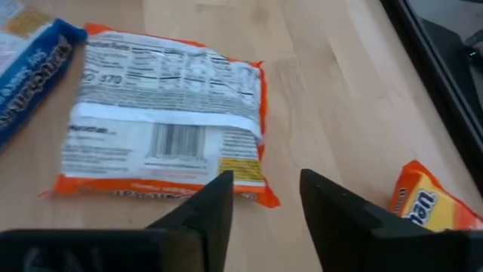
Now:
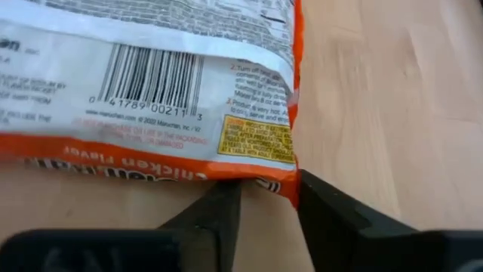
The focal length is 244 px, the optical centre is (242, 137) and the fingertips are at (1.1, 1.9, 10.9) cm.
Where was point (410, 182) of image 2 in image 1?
[344, 152]
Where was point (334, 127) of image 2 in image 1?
[285, 123]
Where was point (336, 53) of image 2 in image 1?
[278, 71]
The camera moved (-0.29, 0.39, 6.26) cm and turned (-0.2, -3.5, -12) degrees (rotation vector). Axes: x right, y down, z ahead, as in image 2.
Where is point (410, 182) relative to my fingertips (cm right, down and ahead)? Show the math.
Same point in image 1: (344, 152)
Lens distortion: small
Corrected for the turn = (344, 152) rotated by (0.2, 3.5, 12) degrees = (356, 175)
Shift in x = 356 - 410 = -54 px
Pixels from centre = 356 - 242 = 114 px
Depth = (focal length × move right - pixels from centre × move ahead) / shift = (244 × (-0.29) - 114 × 6.26) / (-54) = (-70.76 - 713.64) / (-54) = -784.4 / (-54) = 14.5 cm
Right of the camera = (x - centre x) × depth / focal length = (410 - 242) × 14.5 / 244 = 10.0 cm
Down from the camera = (y - centre y) × depth / focal length = (182 - 137) × 14.5 / 244 = 2.7 cm
From the fingertips = (right, down, depth) - fingertips = (10.0, 2.7, 14.5) - (1.1, 1.9, 10.9) = (8.9, 0.8, 3.6) cm
Would closing now pinch that exact spot? no
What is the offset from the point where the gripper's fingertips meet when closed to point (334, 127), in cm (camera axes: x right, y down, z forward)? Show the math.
Same point in image 1: (285, 123)
Lens distortion: small
Corrected for the turn = (285, 123) rotated by (0.2, 3.5, 12) degrees = (303, 133)
Shift in x = 303 - 334 = -31 px
Pixels from centre = 303 - 242 = 61 px
Depth = (focal length × move right - pixels from centre × move ahead) / shift = (244 × (-0.29) - 61 × 6.26) / (-31) = (-70.76 - 381.86) / (-31) = -452.62 / (-31) = 14.6 cm
Right of the camera = (x - centre x) × depth / focal length = (334 - 242) × 14.6 / 244 = 5.5 cm
Down from the camera = (y - centre y) × depth / focal length = (127 - 137) × 14.6 / 244 = -0.6 cm
From the fingertips = (right, down, depth) - fingertips = (5.5, -0.6, 14.6) - (1.1, 1.9, 10.9) = (4.4, -2.5, 3.7) cm
Would closing now pinch that exact spot? no
